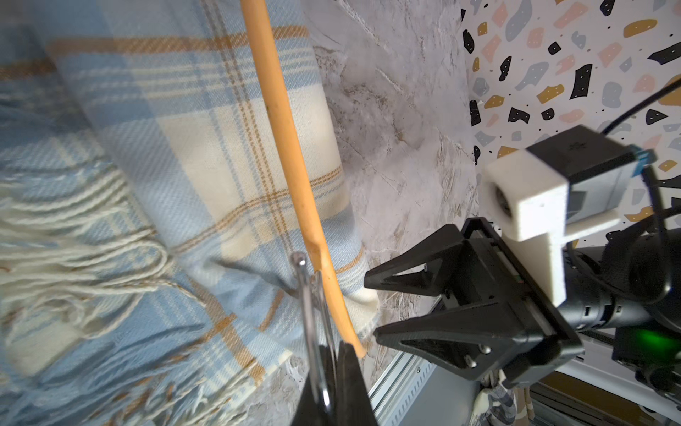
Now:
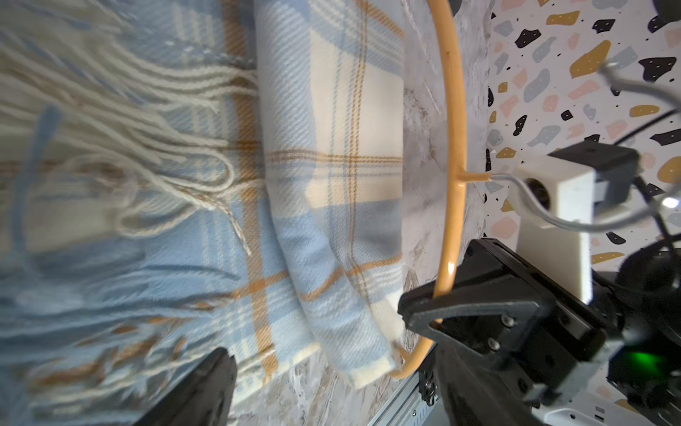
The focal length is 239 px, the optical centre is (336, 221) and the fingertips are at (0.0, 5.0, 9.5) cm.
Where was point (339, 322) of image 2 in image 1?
[295, 333]
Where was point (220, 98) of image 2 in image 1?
[129, 196]
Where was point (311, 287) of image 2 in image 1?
[258, 321]
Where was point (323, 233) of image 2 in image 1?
[250, 278]
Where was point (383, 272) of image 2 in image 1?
[339, 278]
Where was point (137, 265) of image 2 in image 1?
[111, 352]
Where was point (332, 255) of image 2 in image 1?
[269, 286]
